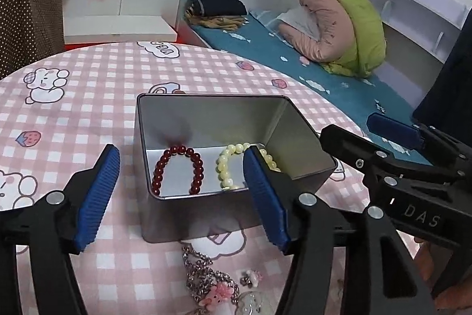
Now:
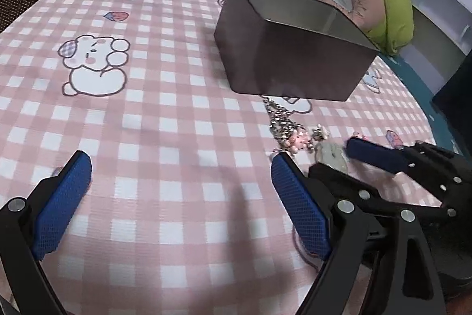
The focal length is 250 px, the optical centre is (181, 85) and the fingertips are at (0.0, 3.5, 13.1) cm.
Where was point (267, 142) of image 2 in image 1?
[179, 301]
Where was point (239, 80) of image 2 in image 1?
[149, 229]
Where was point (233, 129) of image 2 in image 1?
[140, 291]
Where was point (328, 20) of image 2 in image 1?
[274, 117]
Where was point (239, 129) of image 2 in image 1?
[147, 291]
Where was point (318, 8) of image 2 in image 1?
[263, 104]
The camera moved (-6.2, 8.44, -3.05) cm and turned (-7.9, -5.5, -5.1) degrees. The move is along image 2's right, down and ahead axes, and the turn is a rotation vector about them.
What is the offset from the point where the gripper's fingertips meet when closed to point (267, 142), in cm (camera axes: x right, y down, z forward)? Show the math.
Same point in image 1: (179, 301)
Lens distortion: too large to triangulate
Depth: about 16.7 cm
Right of the camera: about 6.1 cm
Down from the camera: about 4.0 cm
From the fingertips = (right, down, depth) - fingertips = (6.1, 4.0, 16.7) - (0.0, 3.5, 13.1) = (6.1, 0.5, 3.6) cm
If I closed now, would that point be between the fingertips? no
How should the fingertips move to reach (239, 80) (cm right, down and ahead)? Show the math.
Same point in image 1: (149, 229)
Lens distortion: too large to triangulate
Depth: about 19.4 cm
Right of the camera = (x - centre x) * depth / focal length = (239 - 181) * 19.4 / 250 = 4.5 cm
Down from the camera = (y - centre y) * depth / focal length = (80 - 85) * 19.4 / 250 = -0.4 cm
From the fingertips = (right, down, depth) - fingertips = (4.5, -0.4, 19.4) - (0.0, 3.5, 13.1) = (4.5, -3.9, 6.3) cm
If I closed now, would that point be between the fingertips? no
